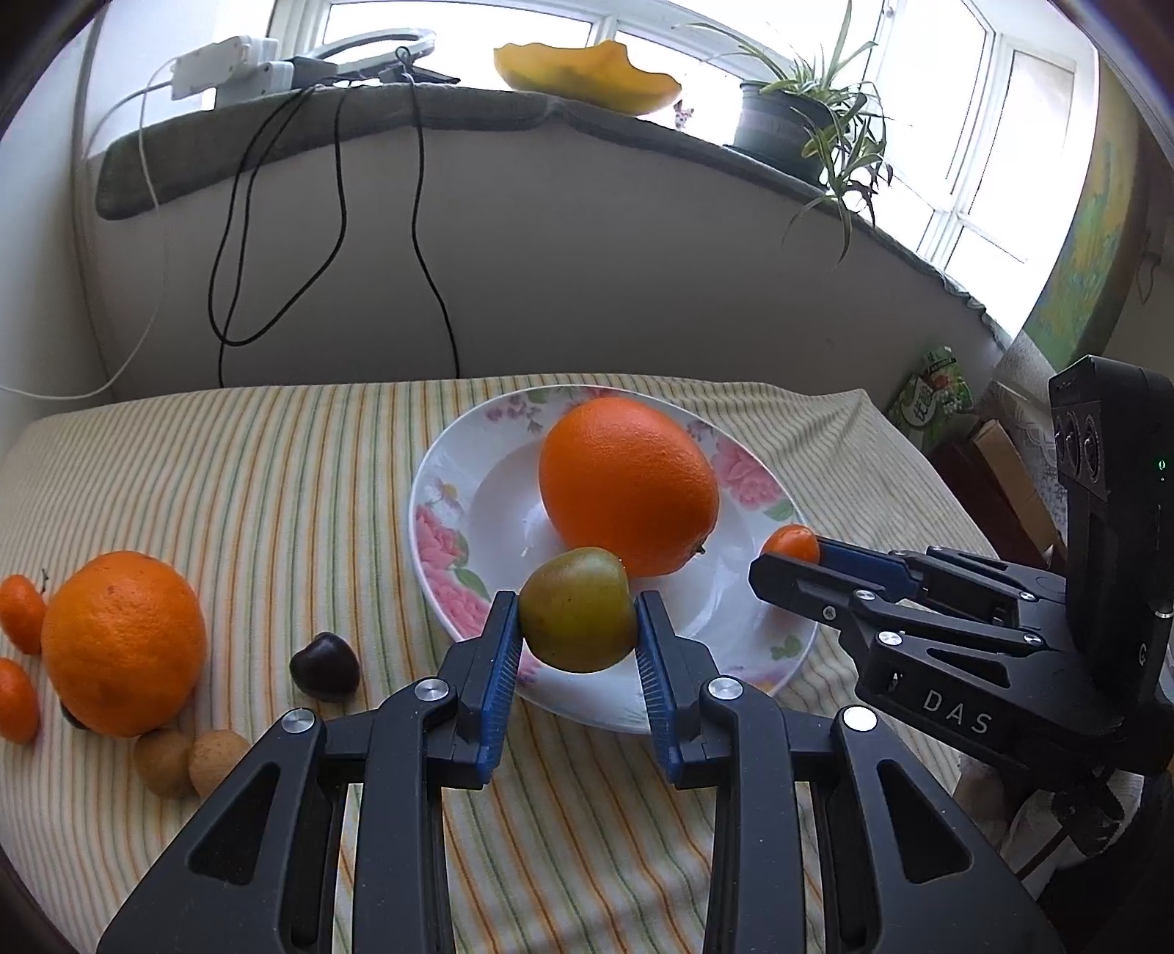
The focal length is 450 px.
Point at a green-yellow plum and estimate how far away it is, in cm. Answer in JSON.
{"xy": [579, 621], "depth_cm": 10.3}
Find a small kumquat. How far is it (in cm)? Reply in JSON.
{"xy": [789, 545], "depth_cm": 15.9}
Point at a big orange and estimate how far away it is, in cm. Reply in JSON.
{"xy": [628, 483], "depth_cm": 15.4}
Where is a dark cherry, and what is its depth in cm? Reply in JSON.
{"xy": [324, 666], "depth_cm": 12.3}
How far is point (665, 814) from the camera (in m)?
0.125
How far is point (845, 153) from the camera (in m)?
0.272
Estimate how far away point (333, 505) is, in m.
0.189
